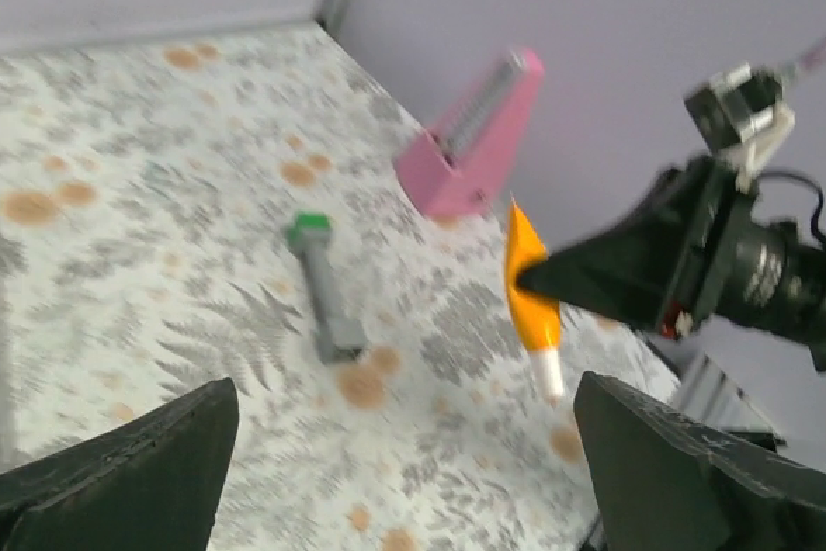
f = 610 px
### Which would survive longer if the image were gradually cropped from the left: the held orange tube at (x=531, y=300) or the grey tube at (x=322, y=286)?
the held orange tube

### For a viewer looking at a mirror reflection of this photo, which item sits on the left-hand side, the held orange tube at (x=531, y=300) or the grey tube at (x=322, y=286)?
the held orange tube

